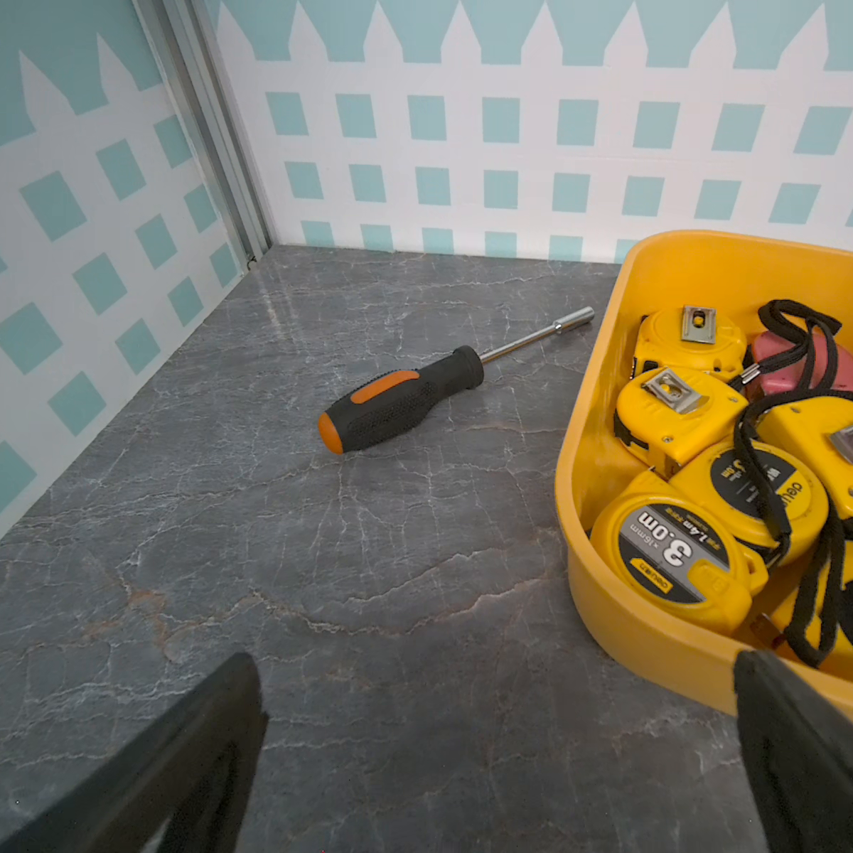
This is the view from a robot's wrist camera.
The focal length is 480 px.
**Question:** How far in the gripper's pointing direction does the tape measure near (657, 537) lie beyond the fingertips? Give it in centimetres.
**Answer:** About 7.9cm.

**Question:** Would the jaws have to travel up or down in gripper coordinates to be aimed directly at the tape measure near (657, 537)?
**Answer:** Down.

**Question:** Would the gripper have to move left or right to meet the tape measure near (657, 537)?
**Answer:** Right.

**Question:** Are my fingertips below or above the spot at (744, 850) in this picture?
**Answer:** Above.

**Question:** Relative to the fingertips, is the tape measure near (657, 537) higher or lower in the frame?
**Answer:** Higher.

